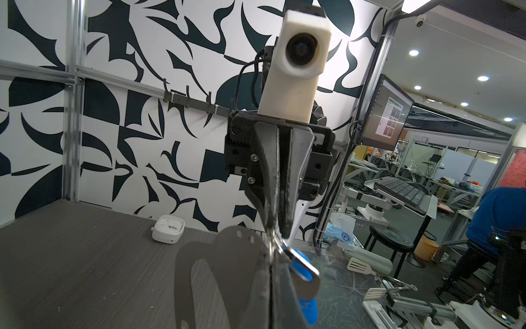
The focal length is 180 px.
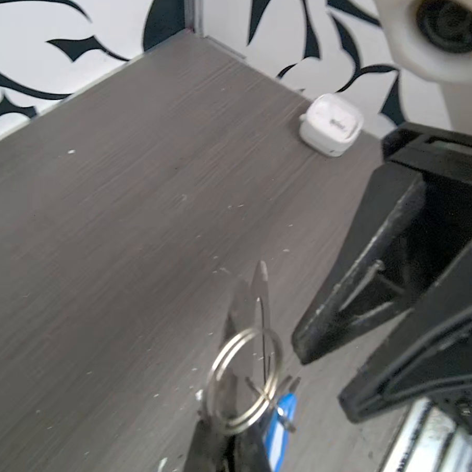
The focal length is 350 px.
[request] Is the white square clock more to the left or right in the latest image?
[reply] right
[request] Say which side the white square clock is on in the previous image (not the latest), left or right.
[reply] left
